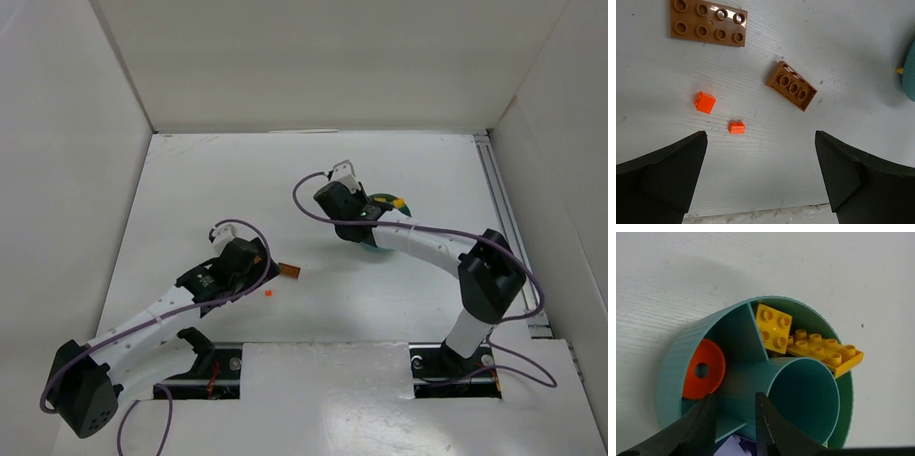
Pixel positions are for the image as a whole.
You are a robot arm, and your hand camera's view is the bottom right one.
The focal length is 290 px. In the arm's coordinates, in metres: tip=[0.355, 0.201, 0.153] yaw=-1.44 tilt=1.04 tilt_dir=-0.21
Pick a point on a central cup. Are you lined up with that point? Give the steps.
Central cup: pixel (803, 396)
Where the gripper would land, going straight down: (684, 394)
Error right in the picture ≈ 0.077 m
Error up in the picture ≈ -0.003 m
Picture right, in the arm's axes = (cos(yaw), sin(yaw)) = (cos(-1.44), sin(-1.44)) = (0.130, -0.991)
Picture up, in the arm's axes = (-sin(yaw), cos(yaw)) = (0.991, 0.130)
Move = error right × picture right + error up × picture up = 0.077 × (0.130, -0.991) + (-0.003) × (0.991, 0.130) = (0.007, -0.077) m
New position = tip + move = (0.355, 0.201) + (0.007, -0.077) = (0.362, 0.124) m
Distance to move = √(0.007² + (-0.077)²) = 0.077 m
Lined up (within 0.02 m)? 0.077 ≥ 0.02, so no
